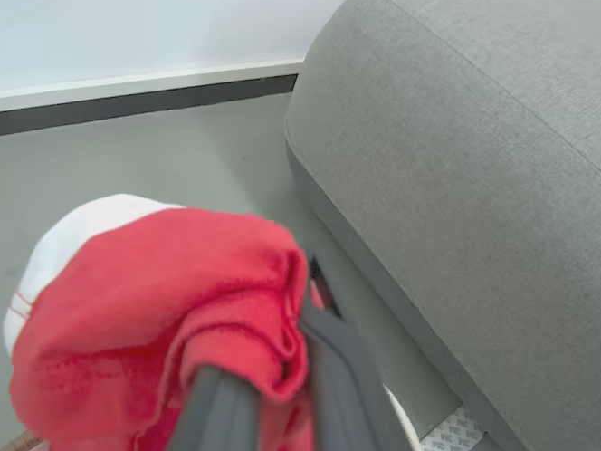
What is the depth separation between the spot at (542, 423) and the spot at (239, 63), the farther of the two?
Answer:
~0.340m
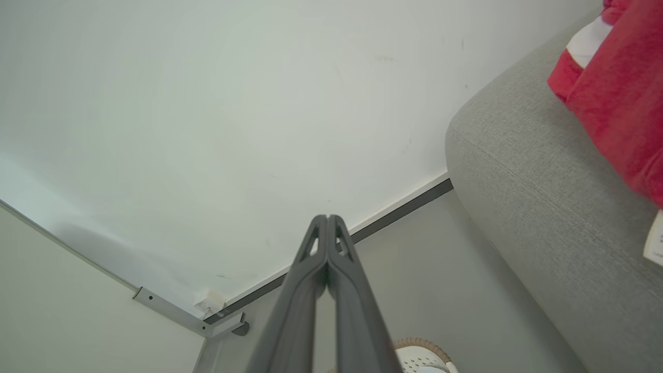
What is the depth separation between the spot at (594, 67) and the spot at (172, 99), the farther of the two?
Answer:
~0.448m
